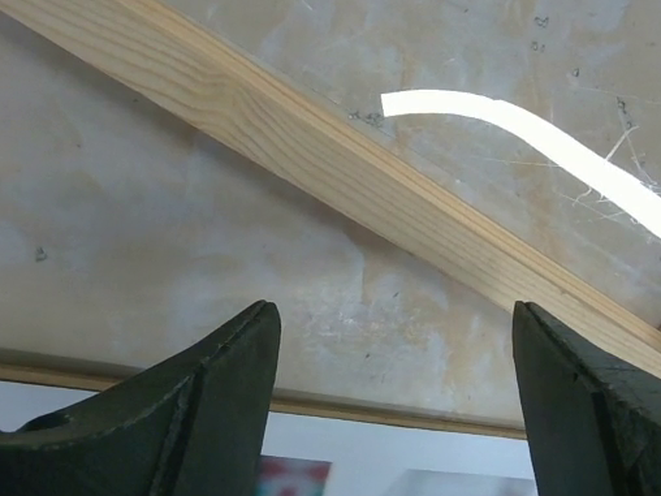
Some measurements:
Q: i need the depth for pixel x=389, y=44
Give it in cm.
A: 15.5cm
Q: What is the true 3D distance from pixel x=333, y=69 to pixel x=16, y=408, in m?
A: 0.134m
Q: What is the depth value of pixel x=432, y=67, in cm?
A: 15.8cm
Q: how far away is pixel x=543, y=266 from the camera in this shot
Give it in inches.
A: 7.1in
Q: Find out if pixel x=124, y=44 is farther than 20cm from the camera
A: no
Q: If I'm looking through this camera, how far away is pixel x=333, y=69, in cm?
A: 15.6cm
